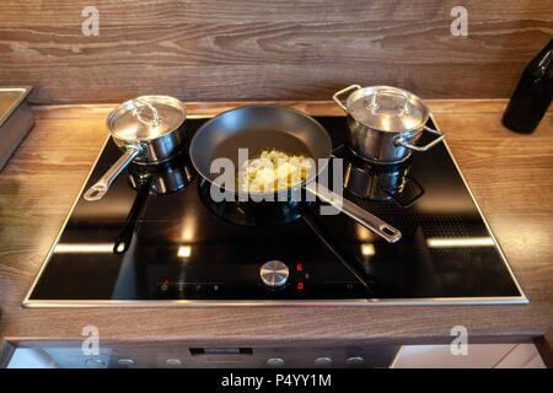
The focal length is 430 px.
| distance from the induction cooktop at <274, 242> to the stainless steel pot at <385, 123> (centimeters) | 31.1 |
| the induction cooktop at <274, 242> measured length (centimeters) | 74.1 |
| nearer item, the induction cooktop at <274, 242> vs the frying pan at <280, 138> | induction cooktop |
